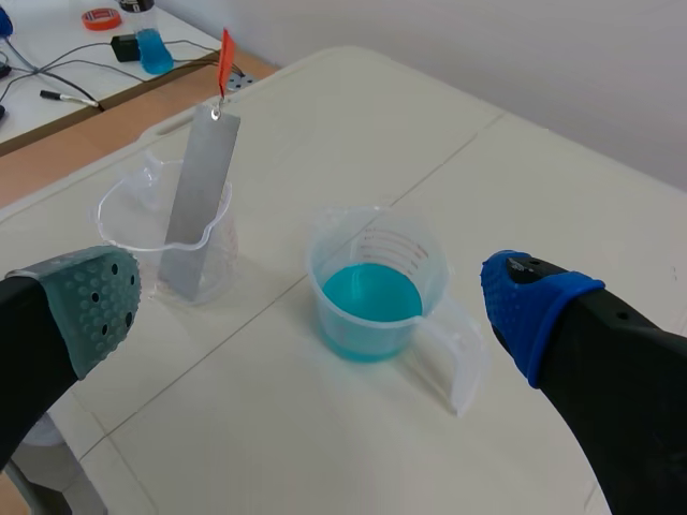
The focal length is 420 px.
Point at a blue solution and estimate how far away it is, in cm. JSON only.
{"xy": [156, 58], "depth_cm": 93.3}
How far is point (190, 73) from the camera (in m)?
0.97
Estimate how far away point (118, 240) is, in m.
0.30
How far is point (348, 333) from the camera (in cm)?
26.6
